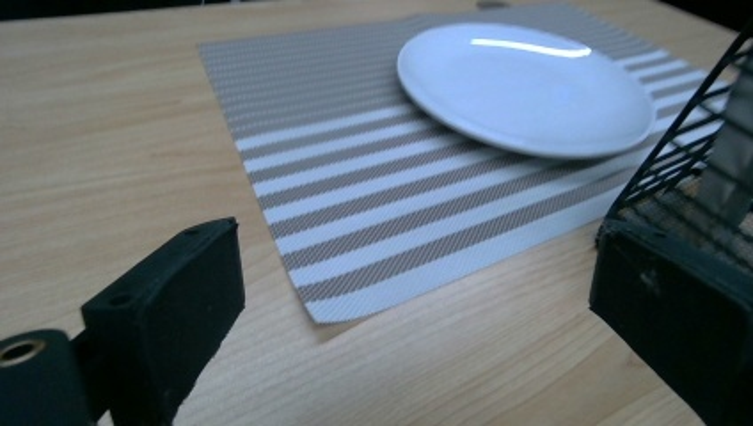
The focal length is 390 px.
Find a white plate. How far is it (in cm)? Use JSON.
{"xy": [530, 93], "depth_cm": 31.6}
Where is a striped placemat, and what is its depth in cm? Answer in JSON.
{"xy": [400, 205], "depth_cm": 22.4}
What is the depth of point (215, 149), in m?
0.245
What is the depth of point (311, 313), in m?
0.172
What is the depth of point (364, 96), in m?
0.302
